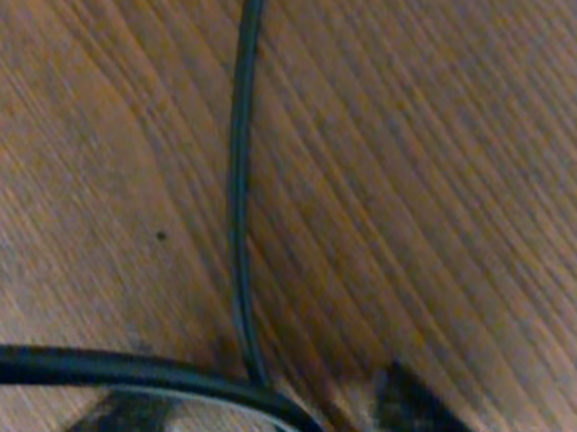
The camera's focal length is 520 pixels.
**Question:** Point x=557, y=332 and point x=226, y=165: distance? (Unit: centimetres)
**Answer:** around 7.1 centimeters

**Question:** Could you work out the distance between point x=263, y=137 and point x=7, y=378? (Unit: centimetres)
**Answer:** around 6.0 centimeters

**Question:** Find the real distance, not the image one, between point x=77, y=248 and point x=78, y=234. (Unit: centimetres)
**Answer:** around 0.3 centimeters

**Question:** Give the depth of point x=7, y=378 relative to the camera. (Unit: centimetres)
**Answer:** around 6.3 centimeters

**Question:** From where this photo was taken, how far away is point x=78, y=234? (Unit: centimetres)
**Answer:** around 10.1 centimeters

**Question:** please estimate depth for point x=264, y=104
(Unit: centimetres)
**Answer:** around 10.1 centimeters

